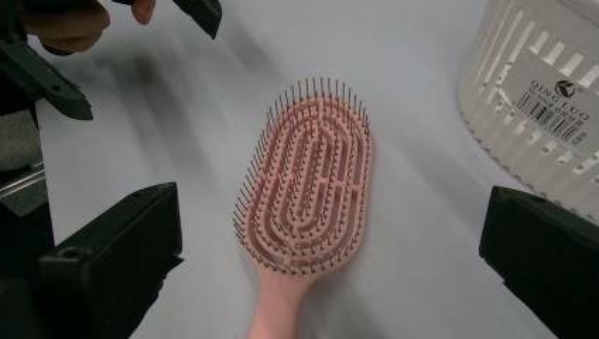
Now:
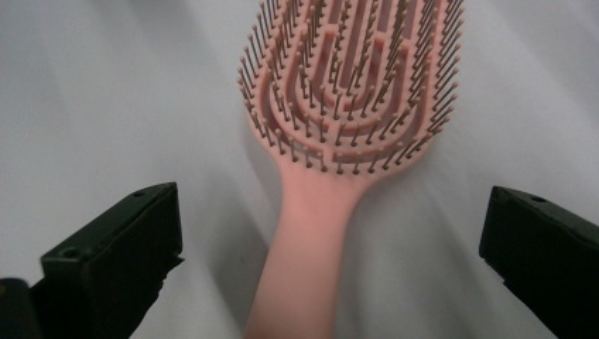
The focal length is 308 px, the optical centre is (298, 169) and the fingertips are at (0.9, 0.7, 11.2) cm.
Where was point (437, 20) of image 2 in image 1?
[360, 167]
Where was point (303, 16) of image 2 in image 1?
[275, 169]
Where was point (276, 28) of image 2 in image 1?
[259, 177]
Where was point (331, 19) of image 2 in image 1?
[292, 170]
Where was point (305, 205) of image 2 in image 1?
[272, 296]
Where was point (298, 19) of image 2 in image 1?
[273, 170]
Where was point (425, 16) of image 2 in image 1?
[352, 165]
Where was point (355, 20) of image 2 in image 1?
[307, 171]
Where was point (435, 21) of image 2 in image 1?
[359, 168]
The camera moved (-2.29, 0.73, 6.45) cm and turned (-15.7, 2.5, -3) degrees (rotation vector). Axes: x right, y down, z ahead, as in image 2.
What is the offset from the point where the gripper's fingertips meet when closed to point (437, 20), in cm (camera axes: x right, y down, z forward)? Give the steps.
Match in image 1: (360, 167)
Lens distortion: small
With the camera's turn undone = (360, 167) rotated by (15.7, -2.5, 3) degrees = (350, 84)
Disparity in x = 350 - 437 = -87 px
Pixels from centre = 350 - 298 = 52 px
Depth = (focal length * move right - pixels from centre * move ahead) / disparity = (308 * (-2.29) - 52 * 6.45) / (-87) = (-705.32 - 335.4) / (-87) = -1040.72 / (-87) = 12.0 cm
Right of the camera = (x - centre x) * depth / focal length = (437 - 298) * 12.0 / 308 = 5.4 cm
Down from the camera = (y - centre y) * depth / focal length = (20 - 169) * 12.0 / 308 = -5.8 cm
Offset = (right, down, depth) - fingertips = (5.4, -5.8, 12.0) - (0.9, 0.7, 11.2) = (4.5, -6.5, 0.8) cm
Between the fingers? no
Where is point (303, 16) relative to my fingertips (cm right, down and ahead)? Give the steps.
Match in image 1: (275, 169)
Lens distortion: small
With the camera's turn undone = (275, 169) rotated by (15.7, -2.5, 3) degrees = (262, 81)
Disparity in y = 81 - 16 = 65 px
Pixels from centre = 81 - 169 = -88 px
Depth = (focal length * move down - pixels from centre * move ahead) / disparity = (308 * 0.73 - (-88) * 6.45) / 65 = (224.84 - (-567.6)) / 65 = 792.44 / 65 = 12.2 cm
Right of the camera = (x - centre x) * depth / focal length = (303 - 298) * 12.2 / 308 = 0.2 cm
Down from the camera = (y - centre y) * depth / focal length = (16 - 169) * 12.2 / 308 = -6.1 cm
Offset = (right, down, depth) - fingertips = (0.2, -6.1, 12.2) - (0.9, 0.7, 11.2) = (-0.7, -6.8, 1.0) cm
Between the fingers? no
